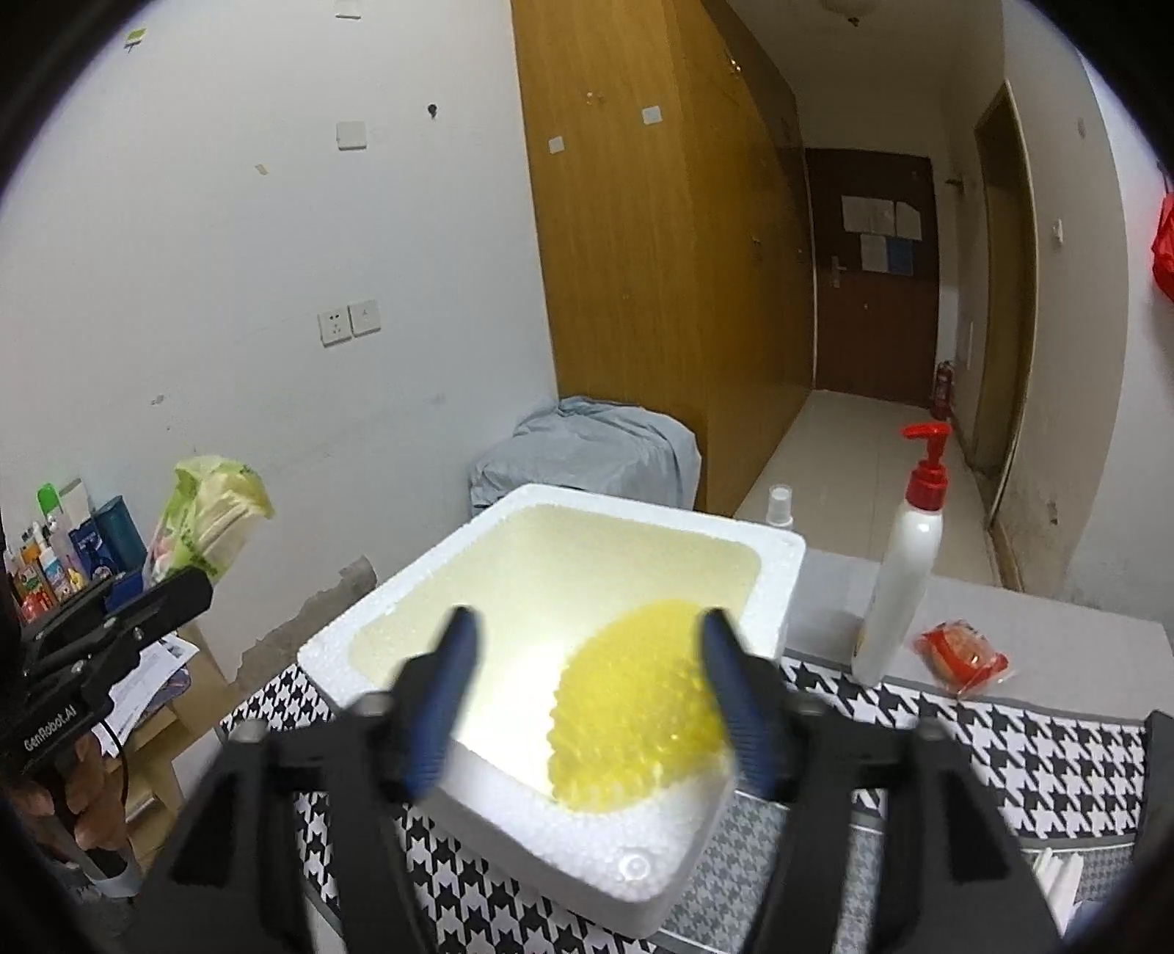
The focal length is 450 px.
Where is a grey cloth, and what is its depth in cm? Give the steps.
Pixel: (585, 445)
Endpoints: (483, 456), (697, 451)
Size in the image = √((697 - 483)² + (456 - 451)²) = 214 px
Real size ≈ 68.1 cm
Depth = focal length · real size / size in the image = 450 · 68.1 / 214 = 143.2 cm
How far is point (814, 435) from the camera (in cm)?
255.1
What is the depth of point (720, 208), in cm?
123.4
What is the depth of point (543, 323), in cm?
154.2
